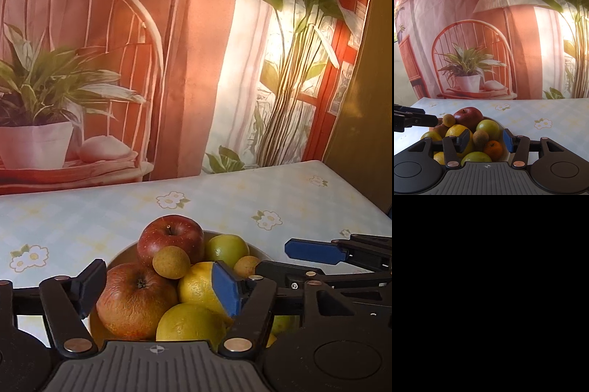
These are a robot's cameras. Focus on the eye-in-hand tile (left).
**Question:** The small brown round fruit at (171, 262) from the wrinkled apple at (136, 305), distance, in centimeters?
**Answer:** about 4 centimeters

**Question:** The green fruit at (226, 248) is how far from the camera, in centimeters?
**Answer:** about 24 centimeters

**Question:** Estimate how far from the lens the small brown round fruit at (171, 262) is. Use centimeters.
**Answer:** about 20 centimeters

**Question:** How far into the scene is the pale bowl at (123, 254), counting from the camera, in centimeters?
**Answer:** about 25 centimeters

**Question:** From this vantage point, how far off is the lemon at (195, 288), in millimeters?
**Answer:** about 193 millimeters

